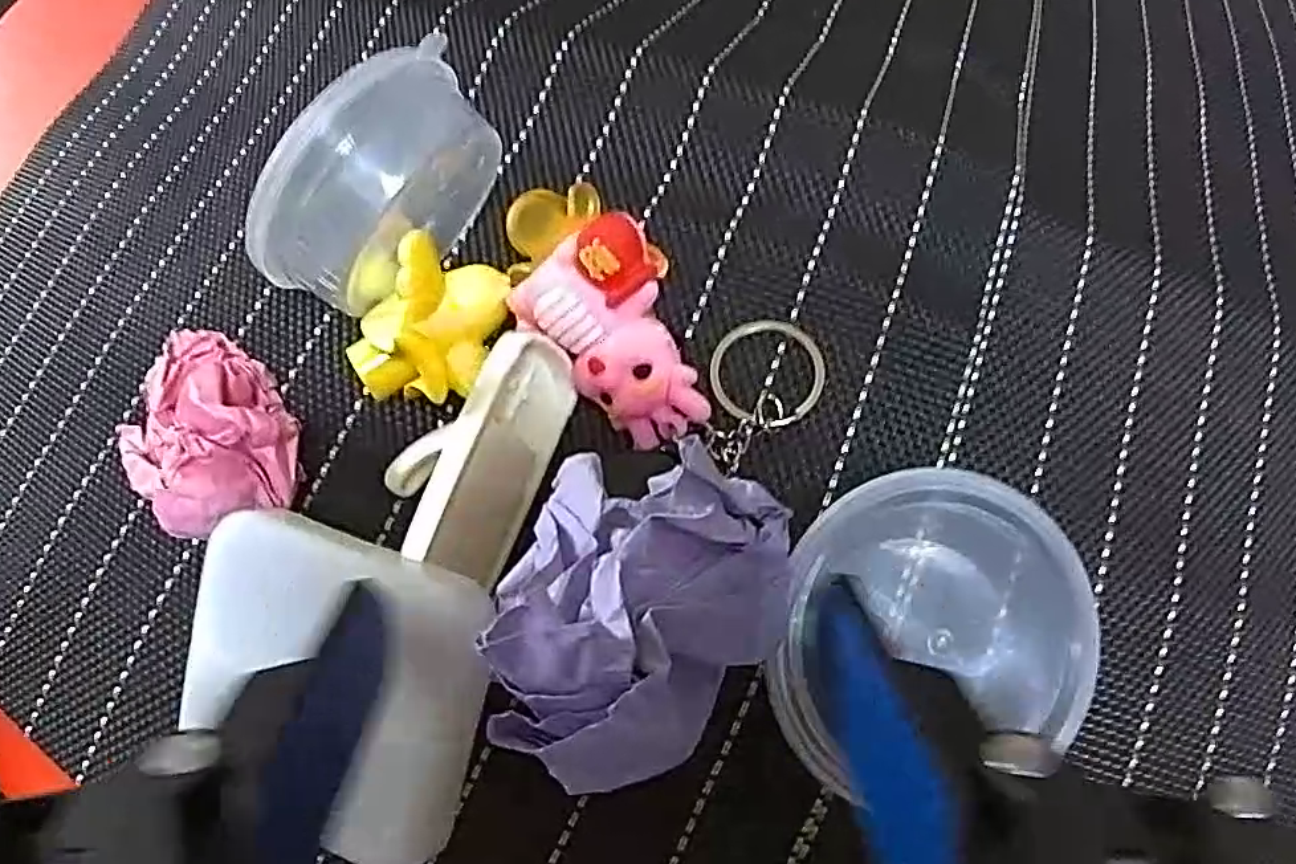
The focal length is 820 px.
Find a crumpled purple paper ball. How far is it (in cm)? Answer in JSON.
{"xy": [630, 628], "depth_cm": 10.3}
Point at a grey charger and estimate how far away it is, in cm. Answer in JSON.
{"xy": [423, 705], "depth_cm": 12.3}
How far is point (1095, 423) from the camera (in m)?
0.157
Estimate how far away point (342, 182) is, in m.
0.145
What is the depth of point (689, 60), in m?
0.204
